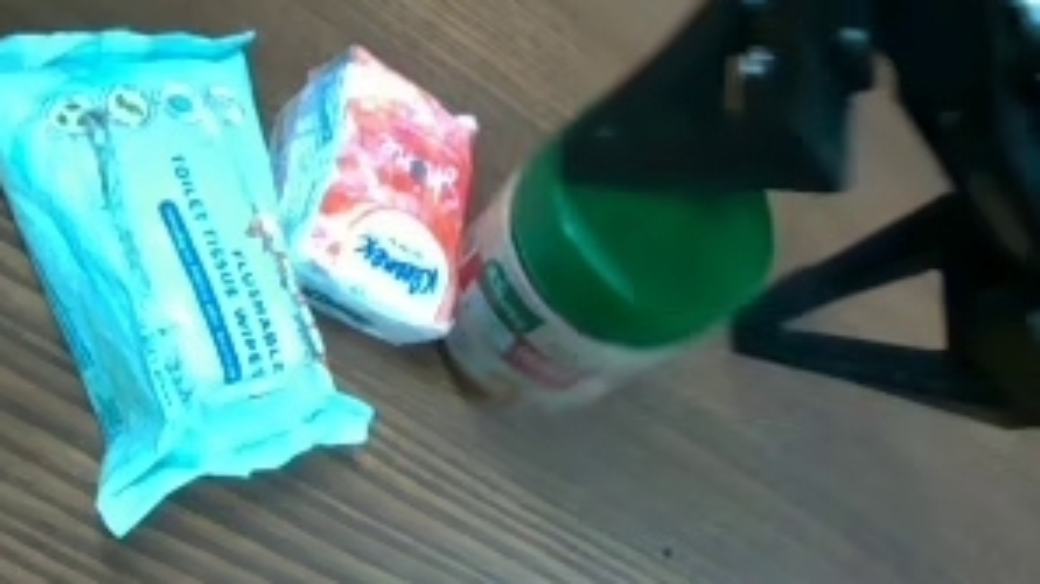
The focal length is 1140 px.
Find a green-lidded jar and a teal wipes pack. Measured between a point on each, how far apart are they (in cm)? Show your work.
Green-lidded jar: pixel (607, 274), depth ~ 28.6 cm
Teal wipes pack: pixel (117, 117), depth ~ 28.4 cm
Difference across the image ~ 12.9 cm
Depth difference = 28.6 - 28.4 = 0.2 cm
Distance = sqrt(difference across the image**2 + depth difference**2) = sqrt(12.9**2 + 0.2**2) = 12.9 cm
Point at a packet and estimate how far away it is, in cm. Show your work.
Position in the image: (372, 145)
Edges: (350, 323), (385, 66)
Span in the image = sqrt((385 - 350)**2 + (323 - 66)**2) = 259 px
Physical span ~ 7.5 cm
Distance = focal length * physical span / span in the image = 1140 * 7.5 / 259 = 33.0 cm
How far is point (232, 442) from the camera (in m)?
0.273
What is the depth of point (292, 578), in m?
0.309
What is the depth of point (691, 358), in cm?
41.5
